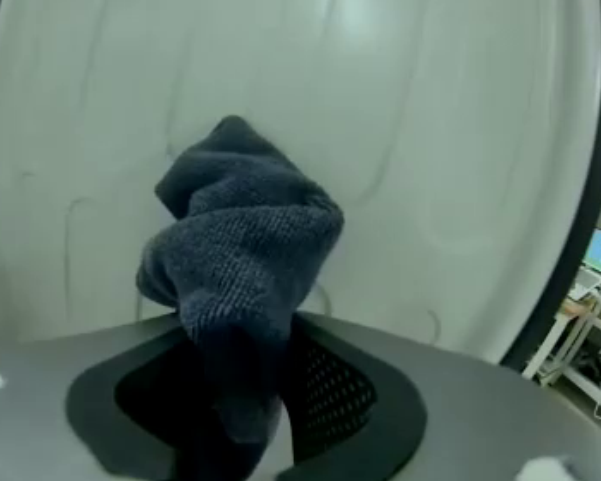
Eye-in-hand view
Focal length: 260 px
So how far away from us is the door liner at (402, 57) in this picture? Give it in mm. 86
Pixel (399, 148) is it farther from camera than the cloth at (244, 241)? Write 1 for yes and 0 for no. 1
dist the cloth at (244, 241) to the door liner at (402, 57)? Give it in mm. 94
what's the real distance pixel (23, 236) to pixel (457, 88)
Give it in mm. 273
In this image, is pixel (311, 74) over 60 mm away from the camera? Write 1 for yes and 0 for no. 1
